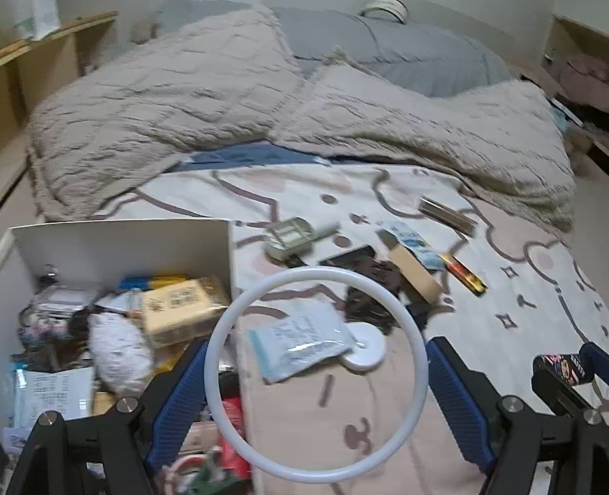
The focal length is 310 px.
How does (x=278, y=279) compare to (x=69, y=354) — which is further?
(x=69, y=354)

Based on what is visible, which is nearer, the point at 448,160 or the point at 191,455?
the point at 191,455

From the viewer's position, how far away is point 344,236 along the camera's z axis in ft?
1.397

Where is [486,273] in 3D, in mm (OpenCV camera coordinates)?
(266, 36, 396)

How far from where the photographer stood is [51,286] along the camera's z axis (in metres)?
0.264

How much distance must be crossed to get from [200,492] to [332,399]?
0.510 feet

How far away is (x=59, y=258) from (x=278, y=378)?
10.62 inches

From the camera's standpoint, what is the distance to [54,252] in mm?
253

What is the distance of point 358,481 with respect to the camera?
8.16 inches

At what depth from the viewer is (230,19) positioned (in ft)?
1.935

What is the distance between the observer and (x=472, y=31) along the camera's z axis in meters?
0.954

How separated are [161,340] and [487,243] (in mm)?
477

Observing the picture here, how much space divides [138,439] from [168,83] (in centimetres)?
63.4

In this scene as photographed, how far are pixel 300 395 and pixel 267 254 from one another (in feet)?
0.615

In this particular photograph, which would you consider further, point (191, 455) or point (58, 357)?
point (58, 357)

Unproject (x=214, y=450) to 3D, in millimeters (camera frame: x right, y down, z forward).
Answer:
(-67, 145, 181)

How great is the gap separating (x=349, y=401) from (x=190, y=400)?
0.713ft

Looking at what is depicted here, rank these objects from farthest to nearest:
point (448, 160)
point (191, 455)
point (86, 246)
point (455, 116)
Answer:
point (455, 116) > point (448, 160) > point (86, 246) > point (191, 455)

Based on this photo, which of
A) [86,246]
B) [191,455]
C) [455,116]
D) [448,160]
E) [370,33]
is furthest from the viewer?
[370,33]

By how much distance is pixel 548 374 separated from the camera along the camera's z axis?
131 mm

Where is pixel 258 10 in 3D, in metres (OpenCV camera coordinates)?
(-0.128, -0.621, 0.630)

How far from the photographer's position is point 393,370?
0.954ft

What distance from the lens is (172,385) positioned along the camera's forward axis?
3.20 inches
